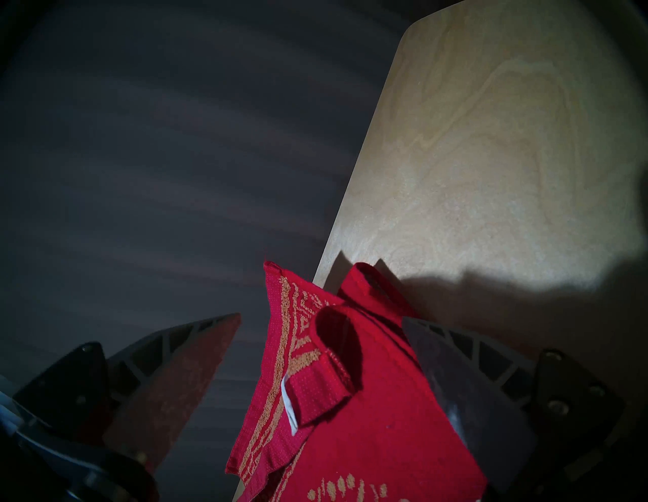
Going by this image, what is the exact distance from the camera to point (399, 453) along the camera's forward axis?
11.0cm

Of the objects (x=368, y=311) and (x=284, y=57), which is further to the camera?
(x=284, y=57)

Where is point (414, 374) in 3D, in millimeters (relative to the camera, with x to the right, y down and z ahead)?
(46, 61, 113)

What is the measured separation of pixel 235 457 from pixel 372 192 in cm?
38.7

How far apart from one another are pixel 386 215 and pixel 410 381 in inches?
4.59

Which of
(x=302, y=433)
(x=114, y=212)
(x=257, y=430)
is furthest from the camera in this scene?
(x=114, y=212)

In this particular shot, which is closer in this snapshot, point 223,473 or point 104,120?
point 104,120

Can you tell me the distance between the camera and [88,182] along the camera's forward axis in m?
0.571

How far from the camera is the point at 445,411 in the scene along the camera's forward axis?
7.3 cm

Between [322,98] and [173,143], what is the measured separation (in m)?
0.426

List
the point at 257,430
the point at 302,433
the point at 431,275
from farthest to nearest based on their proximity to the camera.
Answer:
the point at 257,430 > the point at 302,433 > the point at 431,275

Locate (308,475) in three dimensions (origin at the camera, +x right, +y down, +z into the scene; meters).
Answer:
(-0.010, 0.191, 0.179)

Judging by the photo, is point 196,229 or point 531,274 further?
point 196,229

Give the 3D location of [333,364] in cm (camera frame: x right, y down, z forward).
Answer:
(0.8, 7.2, 14.8)

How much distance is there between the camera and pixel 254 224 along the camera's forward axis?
2.520ft

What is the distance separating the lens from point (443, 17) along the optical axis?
0.523 feet

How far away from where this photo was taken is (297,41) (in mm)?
580

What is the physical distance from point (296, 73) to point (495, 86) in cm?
64.9

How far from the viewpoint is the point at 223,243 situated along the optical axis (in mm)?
762

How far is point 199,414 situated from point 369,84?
1.464 m

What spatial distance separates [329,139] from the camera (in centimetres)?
72.0

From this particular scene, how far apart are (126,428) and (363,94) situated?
832 mm

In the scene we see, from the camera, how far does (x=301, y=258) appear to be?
34.18 inches
